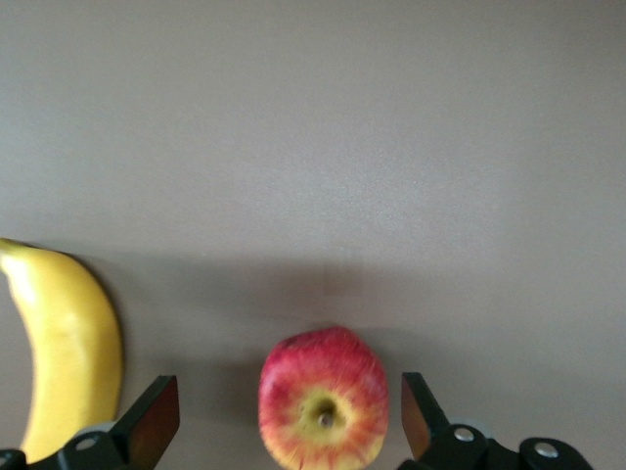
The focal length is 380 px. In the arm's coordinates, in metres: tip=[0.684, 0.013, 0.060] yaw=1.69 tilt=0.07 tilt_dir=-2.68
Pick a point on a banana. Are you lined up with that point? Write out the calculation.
Banana: pixel (68, 343)
Where the gripper would land: (297, 358)
Offset right in the image ≈ -0.129 m
Offset up in the image ≈ 0.006 m
Image right, in the arm's axes = (cos(yaw), sin(yaw)) = (cos(1.69), sin(1.69)) = (-0.119, 0.993)
Image up, in the arm's axes = (-sin(yaw), cos(yaw)) = (-0.993, -0.119)
Move = offset right * image right + offset up * image up = -0.129 * (-0.119, 0.993) + 0.006 * (-0.993, -0.119) = (0.009, -0.129) m
Goal = tip + move = (0.684, 0.013) + (0.009, -0.129) = (0.693, -0.116) m
Distance to move = sqrt(0.009^2 + (-0.129)^2) = 0.129 m
Lined up (within 0.02 m)? 0.129 >= 0.02, so no
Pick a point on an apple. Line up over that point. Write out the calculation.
Apple: pixel (323, 401)
Where the gripper would land: (297, 358)
Offset right in the image ≈ 0.013 m
Offset up in the image ≈ -0.021 m
Image right, in the arm's axes = (cos(yaw), sin(yaw)) = (cos(1.69), sin(1.69)) = (-0.119, 0.993)
Image up, in the arm's axes = (-sin(yaw), cos(yaw)) = (-0.993, -0.119)
Move = offset right * image right + offset up * image up = 0.013 * (-0.119, 0.993) + (-0.021) * (-0.993, -0.119) = (0.019, 0.015) m
Goal = tip + move = (0.684, 0.013) + (0.019, 0.015) = (0.703, 0.028) m
Distance to move = sqrt(0.019^2 + 0.015^2) = 0.024 m
Already lined up (within 0.02 m)? 0.024 >= 0.02, so no
